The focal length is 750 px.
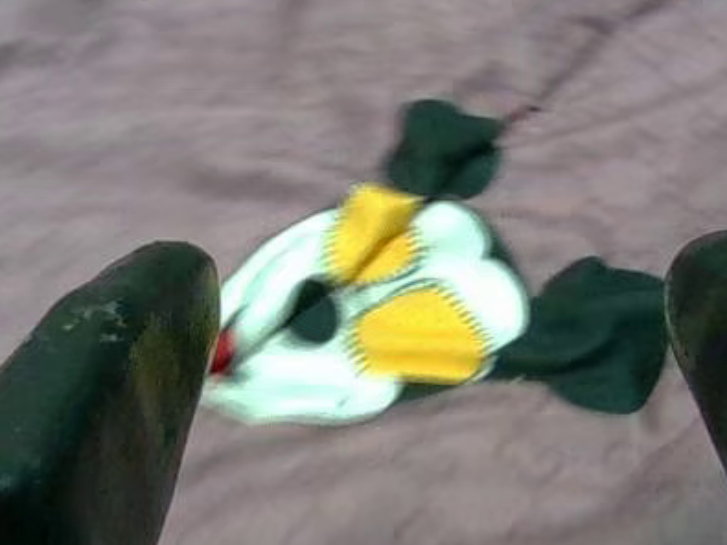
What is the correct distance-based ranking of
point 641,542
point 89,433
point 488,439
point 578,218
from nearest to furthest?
point 89,433
point 641,542
point 488,439
point 578,218

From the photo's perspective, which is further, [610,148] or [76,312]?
[610,148]

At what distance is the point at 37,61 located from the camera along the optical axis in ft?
1.029

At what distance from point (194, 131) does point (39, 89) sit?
0.080m

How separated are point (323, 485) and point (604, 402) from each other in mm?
69

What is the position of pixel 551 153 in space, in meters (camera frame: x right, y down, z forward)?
(0.062, -0.039, 0.241)

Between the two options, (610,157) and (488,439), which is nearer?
(488,439)

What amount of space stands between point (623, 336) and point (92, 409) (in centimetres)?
15.0

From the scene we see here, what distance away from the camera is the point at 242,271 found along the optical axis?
219 mm

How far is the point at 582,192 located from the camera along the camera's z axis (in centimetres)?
22.7

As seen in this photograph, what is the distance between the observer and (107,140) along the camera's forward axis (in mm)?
266

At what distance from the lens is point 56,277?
0.748 ft

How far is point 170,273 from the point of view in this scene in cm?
9.0

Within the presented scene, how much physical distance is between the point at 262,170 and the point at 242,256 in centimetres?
3.7

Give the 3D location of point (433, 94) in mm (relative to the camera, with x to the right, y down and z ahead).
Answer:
(26, -65, 270)

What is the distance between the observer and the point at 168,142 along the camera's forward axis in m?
0.261

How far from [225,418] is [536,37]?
0.632 feet

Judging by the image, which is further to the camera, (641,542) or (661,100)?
(661,100)

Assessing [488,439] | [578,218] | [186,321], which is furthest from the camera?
[578,218]

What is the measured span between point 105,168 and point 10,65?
9.8cm

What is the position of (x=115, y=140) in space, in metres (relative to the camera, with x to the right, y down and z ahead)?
(-0.088, -0.047, 0.265)

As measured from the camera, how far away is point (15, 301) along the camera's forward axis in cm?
22.4

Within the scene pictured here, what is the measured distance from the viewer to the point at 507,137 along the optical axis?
0.819ft
